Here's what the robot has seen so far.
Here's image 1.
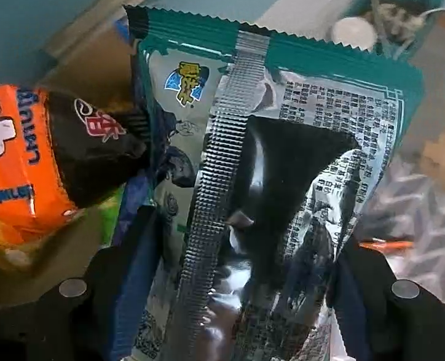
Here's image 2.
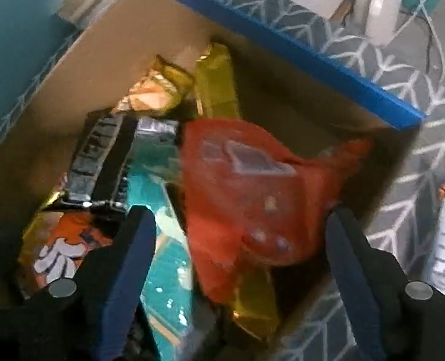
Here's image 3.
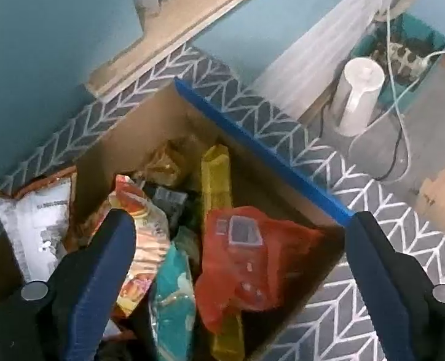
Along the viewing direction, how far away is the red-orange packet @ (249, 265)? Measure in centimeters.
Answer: Somewhere near 26.2 cm.
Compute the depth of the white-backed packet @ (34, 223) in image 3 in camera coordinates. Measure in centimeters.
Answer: It's 25.9 cm away.
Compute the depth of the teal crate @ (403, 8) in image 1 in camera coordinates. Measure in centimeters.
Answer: Approximately 111.9 cm.
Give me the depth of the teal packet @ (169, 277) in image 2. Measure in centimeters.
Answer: I'd estimate 19.7 cm.
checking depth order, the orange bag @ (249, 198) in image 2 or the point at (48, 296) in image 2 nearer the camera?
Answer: The point at (48, 296) in image 2 is closest.
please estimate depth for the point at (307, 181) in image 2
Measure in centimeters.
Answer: Roughly 18.2 cm.
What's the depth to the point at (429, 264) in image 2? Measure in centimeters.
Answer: Close to 21.3 cm.
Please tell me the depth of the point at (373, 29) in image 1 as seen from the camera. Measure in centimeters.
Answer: Roughly 92.7 cm.
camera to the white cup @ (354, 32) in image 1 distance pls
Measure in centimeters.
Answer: Its depth is about 93.3 cm.
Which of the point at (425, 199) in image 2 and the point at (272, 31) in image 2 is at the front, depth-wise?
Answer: Looks like the point at (272, 31) in image 2.
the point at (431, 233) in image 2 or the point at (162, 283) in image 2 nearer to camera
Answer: It's the point at (162, 283) in image 2.
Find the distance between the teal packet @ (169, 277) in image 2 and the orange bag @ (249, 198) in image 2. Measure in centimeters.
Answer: About 6.5 cm.
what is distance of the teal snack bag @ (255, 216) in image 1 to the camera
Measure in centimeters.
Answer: It's about 10.1 cm away.
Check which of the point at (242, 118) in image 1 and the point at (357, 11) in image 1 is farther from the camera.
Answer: It would be the point at (357, 11) in image 1.
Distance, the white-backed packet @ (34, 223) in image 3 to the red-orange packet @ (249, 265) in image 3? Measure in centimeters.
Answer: Somewhere around 16.0 cm.
